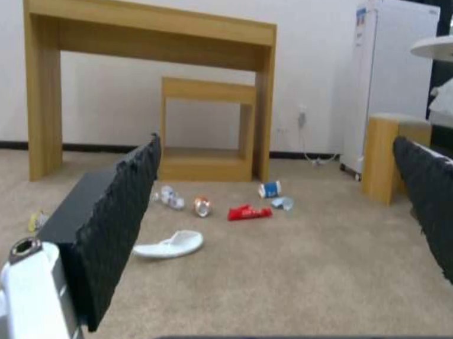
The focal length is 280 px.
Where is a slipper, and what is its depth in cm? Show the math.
Location: (185, 242)
Opposite edges: (143, 256), (202, 235)
Size in pixels = sqrt((202 - 143)**2 + (256 - 235)**2) = 63 px
Real size ~ 22.6 cm
Distance from the camera = focal length * real size / size in pixels = 280 * 22.6 / 63 = 100.4 cm
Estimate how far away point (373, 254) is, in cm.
118.0
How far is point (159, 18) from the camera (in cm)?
158.5
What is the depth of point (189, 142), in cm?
230.1
